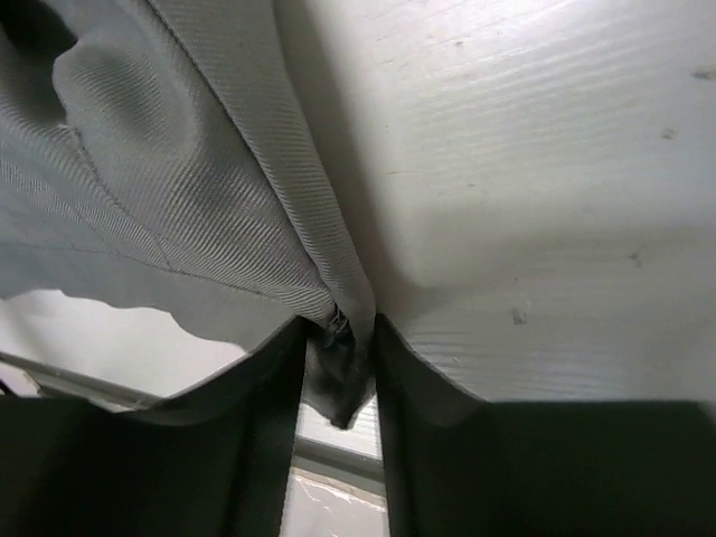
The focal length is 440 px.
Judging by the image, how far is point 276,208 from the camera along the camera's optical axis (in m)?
0.116

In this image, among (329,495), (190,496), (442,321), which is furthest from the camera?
(329,495)

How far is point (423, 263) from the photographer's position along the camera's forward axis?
12.5cm

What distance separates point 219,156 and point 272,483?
0.077m

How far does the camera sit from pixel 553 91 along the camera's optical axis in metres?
0.083

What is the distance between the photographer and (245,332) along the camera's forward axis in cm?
18.8

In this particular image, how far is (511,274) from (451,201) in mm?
25

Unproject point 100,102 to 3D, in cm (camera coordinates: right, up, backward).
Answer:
(-6.9, 4.6, -11.6)

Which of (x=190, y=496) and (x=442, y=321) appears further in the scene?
(x=442, y=321)

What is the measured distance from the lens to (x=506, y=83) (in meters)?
0.087

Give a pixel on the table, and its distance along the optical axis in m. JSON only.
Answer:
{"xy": [537, 168], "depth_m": 0.093}

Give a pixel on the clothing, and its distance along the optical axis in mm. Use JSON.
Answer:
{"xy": [168, 190], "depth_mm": 118}

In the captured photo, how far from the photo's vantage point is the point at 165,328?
242 mm

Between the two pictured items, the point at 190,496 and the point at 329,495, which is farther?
the point at 329,495

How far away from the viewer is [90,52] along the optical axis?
114 mm

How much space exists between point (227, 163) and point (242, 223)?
0.017m

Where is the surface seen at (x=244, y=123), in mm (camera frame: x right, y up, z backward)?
(-27, 36, -103)

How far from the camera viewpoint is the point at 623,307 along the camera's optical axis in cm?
10.2

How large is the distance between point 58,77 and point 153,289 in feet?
0.336
